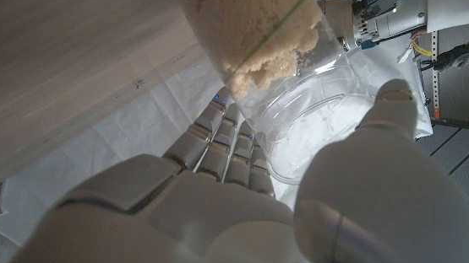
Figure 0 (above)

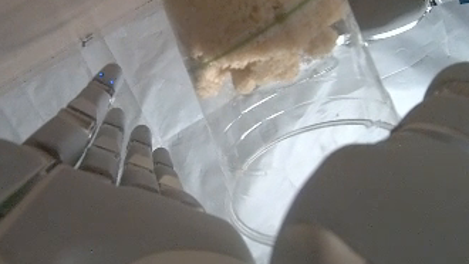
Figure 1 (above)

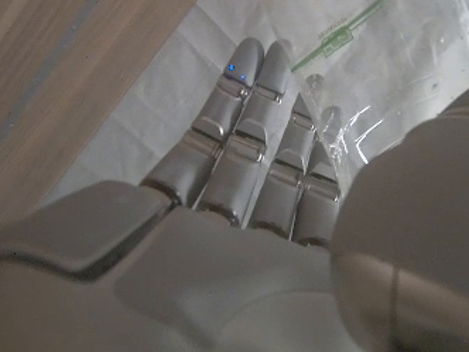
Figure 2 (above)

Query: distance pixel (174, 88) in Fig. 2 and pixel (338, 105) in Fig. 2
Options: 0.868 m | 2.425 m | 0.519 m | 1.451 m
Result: 0.519 m
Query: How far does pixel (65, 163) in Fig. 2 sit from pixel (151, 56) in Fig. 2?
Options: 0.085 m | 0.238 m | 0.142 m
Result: 0.238 m
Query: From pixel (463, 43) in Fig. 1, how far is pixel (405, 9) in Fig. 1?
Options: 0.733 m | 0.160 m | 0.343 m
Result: 0.733 m
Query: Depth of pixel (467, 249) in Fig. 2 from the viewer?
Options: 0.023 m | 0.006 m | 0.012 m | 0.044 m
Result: 0.044 m
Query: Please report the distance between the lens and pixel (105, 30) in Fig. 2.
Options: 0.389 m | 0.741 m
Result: 0.389 m
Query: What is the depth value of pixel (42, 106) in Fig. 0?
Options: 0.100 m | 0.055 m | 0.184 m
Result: 0.184 m
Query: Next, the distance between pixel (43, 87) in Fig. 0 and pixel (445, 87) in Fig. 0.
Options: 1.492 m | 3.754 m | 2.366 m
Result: 2.366 m
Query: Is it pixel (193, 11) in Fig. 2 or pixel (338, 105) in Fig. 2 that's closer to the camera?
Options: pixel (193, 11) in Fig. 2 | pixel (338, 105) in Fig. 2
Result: pixel (338, 105) in Fig. 2
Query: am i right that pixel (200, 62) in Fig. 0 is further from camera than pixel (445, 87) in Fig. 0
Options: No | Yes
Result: No
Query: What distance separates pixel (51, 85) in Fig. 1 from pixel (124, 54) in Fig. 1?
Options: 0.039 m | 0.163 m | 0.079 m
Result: 0.163 m
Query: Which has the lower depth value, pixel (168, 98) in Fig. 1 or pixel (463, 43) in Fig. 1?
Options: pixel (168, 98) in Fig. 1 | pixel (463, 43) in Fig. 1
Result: pixel (168, 98) in Fig. 1
